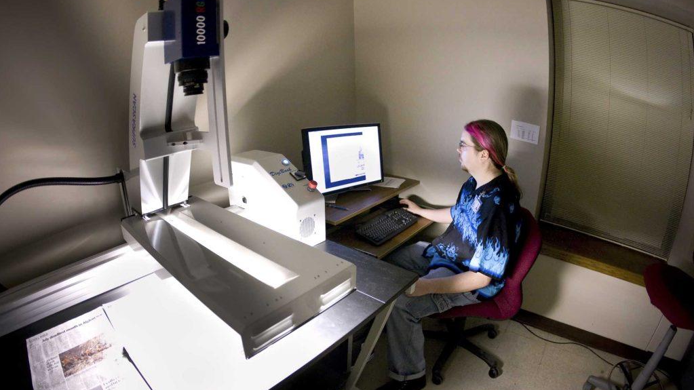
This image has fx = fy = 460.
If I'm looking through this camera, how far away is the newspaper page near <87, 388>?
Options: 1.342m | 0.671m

1.342m

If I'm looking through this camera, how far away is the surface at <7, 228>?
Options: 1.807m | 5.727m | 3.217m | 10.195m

1.807m

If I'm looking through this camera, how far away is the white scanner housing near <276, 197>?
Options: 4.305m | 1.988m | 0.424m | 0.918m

1.988m

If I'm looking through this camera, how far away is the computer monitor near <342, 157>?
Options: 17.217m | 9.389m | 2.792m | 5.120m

2.792m

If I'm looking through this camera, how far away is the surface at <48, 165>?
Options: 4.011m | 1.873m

1.873m

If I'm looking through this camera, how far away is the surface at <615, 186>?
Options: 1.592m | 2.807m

2.807m

